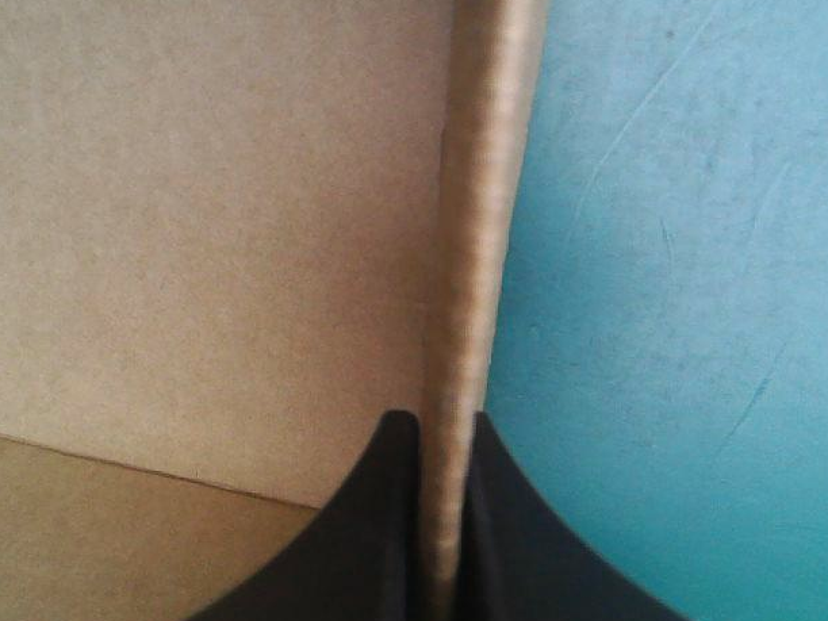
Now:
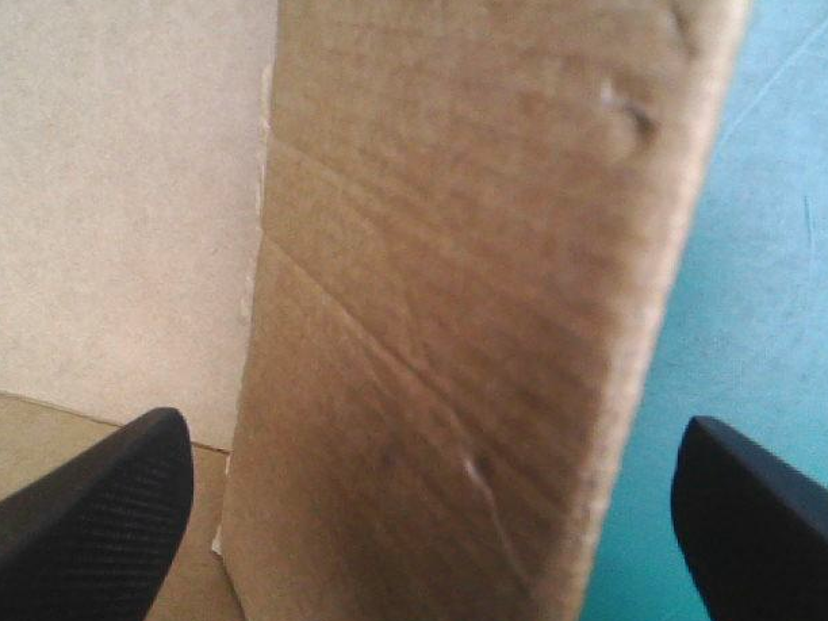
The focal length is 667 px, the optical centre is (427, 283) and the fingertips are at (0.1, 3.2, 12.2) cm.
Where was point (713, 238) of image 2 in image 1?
[594, 257]
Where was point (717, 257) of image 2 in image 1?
[599, 272]
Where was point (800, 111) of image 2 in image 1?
[649, 152]
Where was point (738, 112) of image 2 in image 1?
[601, 155]
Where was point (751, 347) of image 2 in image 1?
[636, 344]
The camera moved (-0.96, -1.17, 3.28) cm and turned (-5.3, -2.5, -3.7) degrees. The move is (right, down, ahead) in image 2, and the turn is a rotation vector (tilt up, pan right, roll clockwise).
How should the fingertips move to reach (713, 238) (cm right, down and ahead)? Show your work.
Match in image 1: (594, 257)
Lens distortion: small
Without the rotation = (594, 257) rotated by (5.3, 2.5, 3.7) degrees = (630, 206)
Parallax in x = 630 - 713 = -83 px
Pixels from centre = 630 - 427 = 203 px
Depth = (focal length · move right - pixels from centre · move ahead) / parallax = (667 · (-0.96) - 203 · 3.28) / (-83) = (-640.32 - 665.84) / (-83) = -1306.16 / (-83) = 15.7 cm
Right of the camera = (x - centre x) · depth / focal length = (713 - 427) · 15.7 / 667 = 6.7 cm
Down from the camera = (y - centre y) · depth / focal length = (238 - 283) · 15.7 / 667 = -1.1 cm
From the fingertips = (right, down, depth) - fingertips = (6.7, -1.1, 15.7) - (0.1, 3.2, 12.2) = (6.6, -4.3, 3.5) cm
If I closed now, would that point be between the fingertips? no
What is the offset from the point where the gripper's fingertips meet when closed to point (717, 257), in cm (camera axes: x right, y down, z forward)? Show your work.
Match in image 1: (599, 272)
Lens distortion: small
Without the rotation = (599, 272) rotated by (5.3, 2.5, 3.7) degrees = (634, 222)
Parallax in x = 634 - 717 = -83 px
Pixels from centre = 634 - 427 = 207 px
Depth = (focal length · move right - pixels from centre · move ahead) / parallax = (667 · (-0.96) - 207 · 3.28) / (-83) = (-640.32 - 678.96) / (-83) = -1319.28 / (-83) = 15.9 cm
Right of the camera = (x - centre x) · depth / focal length = (717 - 427) · 15.9 / 667 = 6.9 cm
Down from the camera = (y - centre y) · depth / focal length = (257 - 283) · 15.9 / 667 = -0.6 cm
From the fingertips = (right, down, depth) - fingertips = (6.9, -0.6, 15.9) - (0.1, 3.2, 12.2) = (6.8, -3.8, 3.7) cm
If I closed now, would that point be between the fingertips? no
